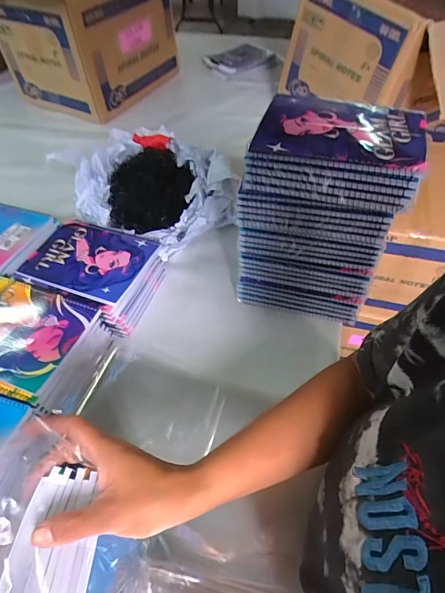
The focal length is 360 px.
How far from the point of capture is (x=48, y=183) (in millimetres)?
921

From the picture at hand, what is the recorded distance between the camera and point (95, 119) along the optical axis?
1.09 meters

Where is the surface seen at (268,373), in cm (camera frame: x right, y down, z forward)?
(7.1, 11.9, 56.5)

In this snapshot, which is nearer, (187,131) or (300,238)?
(300,238)

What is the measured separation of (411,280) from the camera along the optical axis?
89.2 cm

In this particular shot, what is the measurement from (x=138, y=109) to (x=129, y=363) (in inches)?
32.13

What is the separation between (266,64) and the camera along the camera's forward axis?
129.8cm

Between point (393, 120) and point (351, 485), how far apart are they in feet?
1.36

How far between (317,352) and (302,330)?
0.167 feet

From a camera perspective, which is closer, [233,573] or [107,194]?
[233,573]

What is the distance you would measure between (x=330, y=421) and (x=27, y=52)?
122.1 centimetres

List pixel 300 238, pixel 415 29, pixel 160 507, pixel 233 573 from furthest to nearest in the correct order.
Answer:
pixel 415 29, pixel 300 238, pixel 233 573, pixel 160 507

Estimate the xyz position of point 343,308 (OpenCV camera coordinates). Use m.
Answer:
(0.193, 0.019, 0.581)

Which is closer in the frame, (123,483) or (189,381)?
(123,483)

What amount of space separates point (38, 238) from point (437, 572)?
68.5 cm

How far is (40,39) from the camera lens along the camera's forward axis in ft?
3.11

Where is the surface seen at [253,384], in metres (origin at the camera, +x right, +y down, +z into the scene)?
(0.048, 0.133, 0.553)

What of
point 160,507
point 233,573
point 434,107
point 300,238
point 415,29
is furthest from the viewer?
point 434,107

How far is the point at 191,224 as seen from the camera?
690mm

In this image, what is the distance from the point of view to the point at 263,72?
127.0 centimetres

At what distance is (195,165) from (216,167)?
0.186 ft

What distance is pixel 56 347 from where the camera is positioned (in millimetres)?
503

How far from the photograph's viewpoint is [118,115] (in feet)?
3.56
